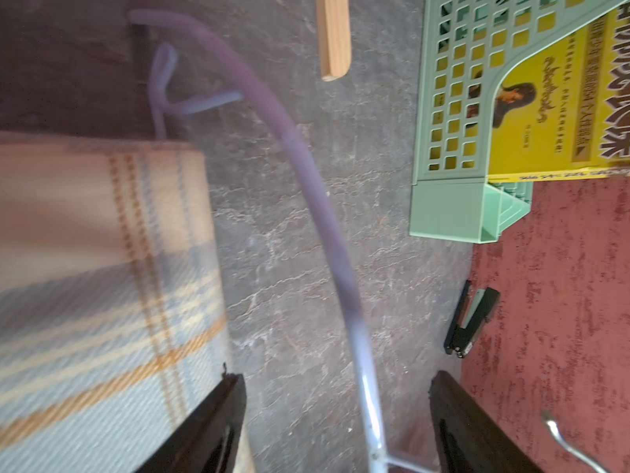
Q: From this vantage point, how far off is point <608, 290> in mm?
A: 431 mm, roughly.
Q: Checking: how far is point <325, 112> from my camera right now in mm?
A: I'd estimate 236 mm.
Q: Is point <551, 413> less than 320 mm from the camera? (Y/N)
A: N.
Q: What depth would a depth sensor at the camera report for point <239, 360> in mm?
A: 200 mm, roughly.
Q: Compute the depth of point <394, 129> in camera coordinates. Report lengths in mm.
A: 311 mm, roughly.
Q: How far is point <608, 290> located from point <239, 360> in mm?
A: Estimated: 624 mm.
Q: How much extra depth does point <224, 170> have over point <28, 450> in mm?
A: It's 77 mm deeper.
